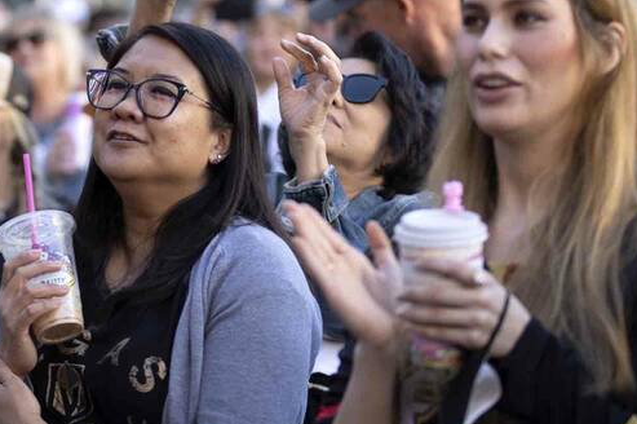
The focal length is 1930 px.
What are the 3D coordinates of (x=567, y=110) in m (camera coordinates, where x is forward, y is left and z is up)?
(2.93, -0.38, 0.15)

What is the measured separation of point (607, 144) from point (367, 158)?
5.54 ft

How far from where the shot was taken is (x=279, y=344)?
3395 mm

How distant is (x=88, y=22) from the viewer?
18.1 m

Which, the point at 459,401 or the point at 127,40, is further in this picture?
the point at 127,40

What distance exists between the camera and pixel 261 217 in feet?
12.0

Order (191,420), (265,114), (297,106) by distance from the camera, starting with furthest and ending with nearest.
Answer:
(265,114), (297,106), (191,420)

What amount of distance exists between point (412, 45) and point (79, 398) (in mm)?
2163

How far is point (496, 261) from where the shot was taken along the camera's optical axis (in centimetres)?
294

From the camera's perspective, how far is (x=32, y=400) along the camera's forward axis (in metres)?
3.37

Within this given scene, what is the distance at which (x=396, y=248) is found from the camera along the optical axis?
12.1 feet

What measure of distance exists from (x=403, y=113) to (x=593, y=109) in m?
1.66

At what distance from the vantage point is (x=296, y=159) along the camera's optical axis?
408cm

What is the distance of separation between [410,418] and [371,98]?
68.2 inches

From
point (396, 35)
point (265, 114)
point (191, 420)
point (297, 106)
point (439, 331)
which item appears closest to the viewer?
point (439, 331)

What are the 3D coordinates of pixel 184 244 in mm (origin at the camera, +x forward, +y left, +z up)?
(3528, 246, -60)

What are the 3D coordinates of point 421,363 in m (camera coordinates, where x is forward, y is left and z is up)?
(2.69, -0.14, -0.21)

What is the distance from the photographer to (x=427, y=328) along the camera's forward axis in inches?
102

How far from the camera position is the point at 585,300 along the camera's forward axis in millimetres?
2753

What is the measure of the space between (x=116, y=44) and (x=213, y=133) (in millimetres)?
340

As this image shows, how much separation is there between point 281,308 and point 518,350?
839 millimetres

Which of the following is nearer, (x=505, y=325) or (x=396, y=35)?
(x=505, y=325)

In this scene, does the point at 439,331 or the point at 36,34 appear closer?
the point at 439,331
